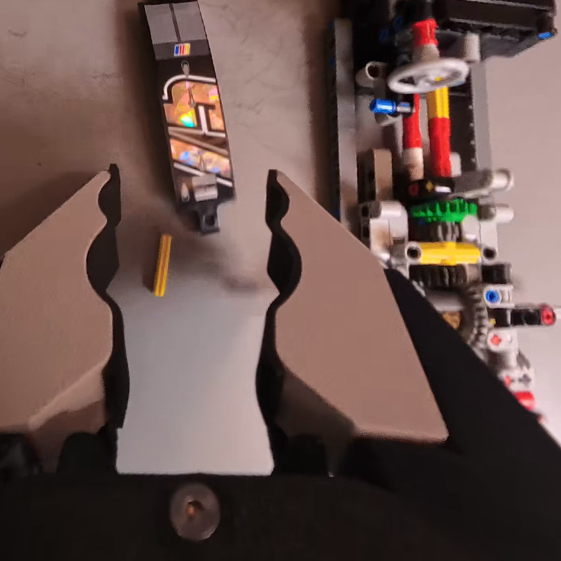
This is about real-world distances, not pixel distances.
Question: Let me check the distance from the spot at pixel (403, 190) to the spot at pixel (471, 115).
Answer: 5.1cm or so.

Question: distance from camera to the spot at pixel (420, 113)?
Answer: Somewhere near 20.1cm.

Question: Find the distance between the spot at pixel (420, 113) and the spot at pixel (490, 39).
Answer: Straight line: 4.4cm.

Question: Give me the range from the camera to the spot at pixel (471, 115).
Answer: 19.9cm or so.

